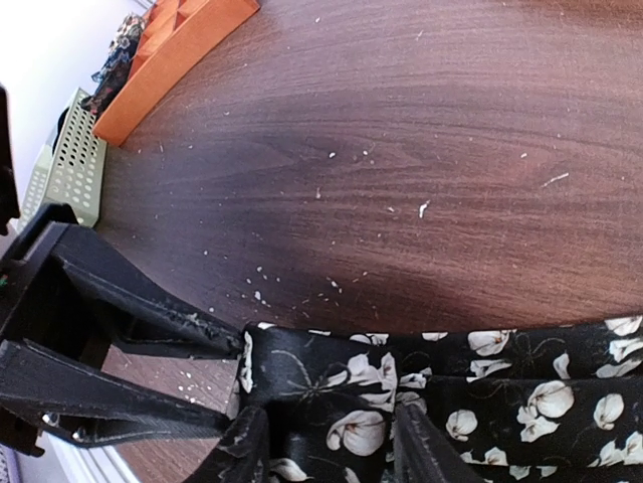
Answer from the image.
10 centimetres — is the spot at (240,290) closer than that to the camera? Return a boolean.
false
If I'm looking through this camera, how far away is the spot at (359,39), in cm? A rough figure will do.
~22 centimetres
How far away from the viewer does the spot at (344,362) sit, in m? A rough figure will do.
~0.09 metres
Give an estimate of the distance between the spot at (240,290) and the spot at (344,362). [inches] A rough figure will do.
~5 inches
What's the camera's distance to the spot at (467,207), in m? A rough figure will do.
~0.14 metres
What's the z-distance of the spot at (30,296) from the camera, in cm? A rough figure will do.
~9 centimetres
